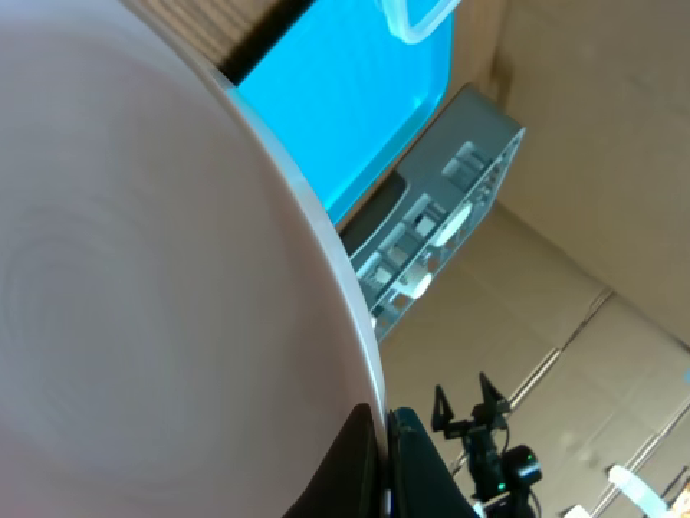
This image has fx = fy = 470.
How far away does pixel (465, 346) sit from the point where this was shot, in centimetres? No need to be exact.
119 cm
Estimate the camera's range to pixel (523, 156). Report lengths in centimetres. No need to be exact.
86 cm
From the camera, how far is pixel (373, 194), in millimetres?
651 mm
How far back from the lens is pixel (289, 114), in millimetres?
351 mm
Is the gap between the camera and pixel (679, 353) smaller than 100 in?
Yes
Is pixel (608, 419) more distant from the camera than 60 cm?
Yes
